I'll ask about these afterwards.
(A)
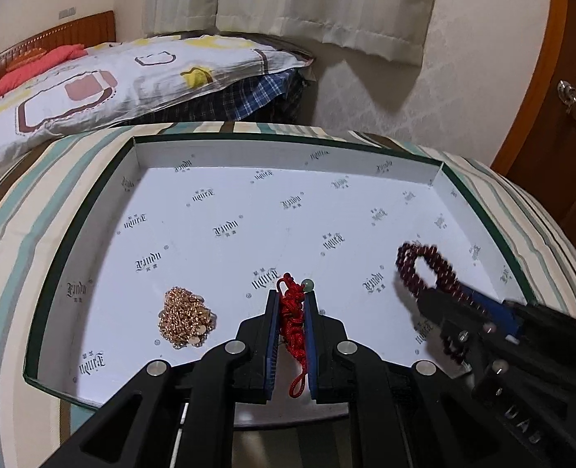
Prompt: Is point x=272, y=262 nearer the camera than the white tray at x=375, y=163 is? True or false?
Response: True

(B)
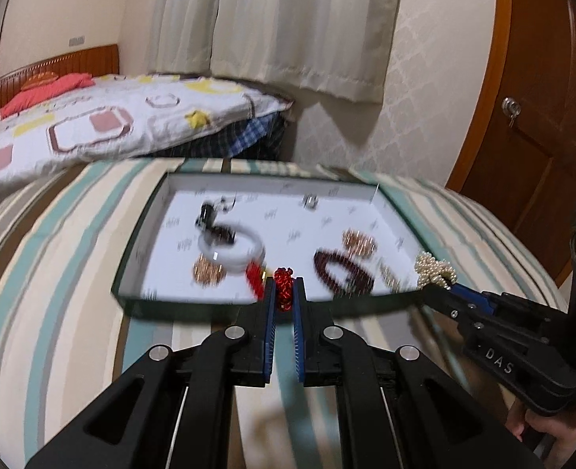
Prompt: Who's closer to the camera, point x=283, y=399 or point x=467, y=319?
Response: point x=467, y=319

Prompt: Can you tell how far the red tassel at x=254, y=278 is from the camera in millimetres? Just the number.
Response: 222

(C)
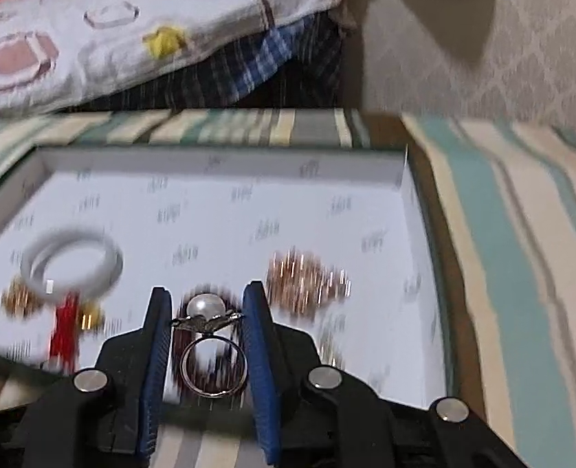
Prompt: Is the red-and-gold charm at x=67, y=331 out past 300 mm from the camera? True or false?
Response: False

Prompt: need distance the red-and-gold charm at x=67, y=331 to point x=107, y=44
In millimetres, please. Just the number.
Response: 640

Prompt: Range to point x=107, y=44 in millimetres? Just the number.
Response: 666

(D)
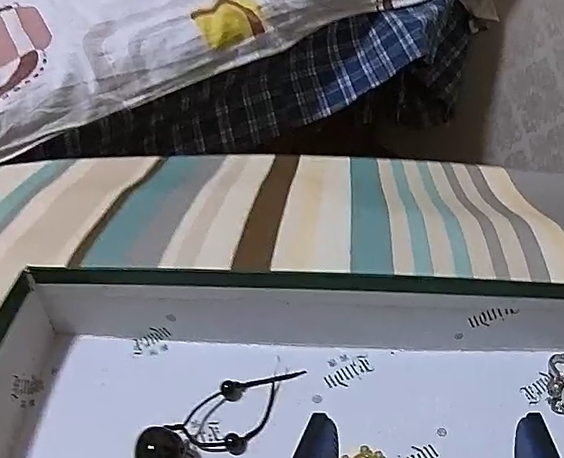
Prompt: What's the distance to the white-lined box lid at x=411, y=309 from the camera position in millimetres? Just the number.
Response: 174

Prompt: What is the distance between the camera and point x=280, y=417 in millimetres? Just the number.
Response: 168

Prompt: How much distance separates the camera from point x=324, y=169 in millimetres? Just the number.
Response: 321

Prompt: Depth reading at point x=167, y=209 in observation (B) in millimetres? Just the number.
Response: 293

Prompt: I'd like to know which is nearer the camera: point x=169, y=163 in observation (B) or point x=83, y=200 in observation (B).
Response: point x=83, y=200 in observation (B)

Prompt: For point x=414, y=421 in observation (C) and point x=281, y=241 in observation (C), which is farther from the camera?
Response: point x=281, y=241 in observation (C)

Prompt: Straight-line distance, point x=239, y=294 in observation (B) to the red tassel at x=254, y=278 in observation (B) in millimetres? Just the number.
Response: 20

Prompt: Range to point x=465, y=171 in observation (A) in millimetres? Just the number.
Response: 360

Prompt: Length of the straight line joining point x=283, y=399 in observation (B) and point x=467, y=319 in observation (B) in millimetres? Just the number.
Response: 137

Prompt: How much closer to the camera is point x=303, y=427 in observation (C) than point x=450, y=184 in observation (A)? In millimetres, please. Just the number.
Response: 162

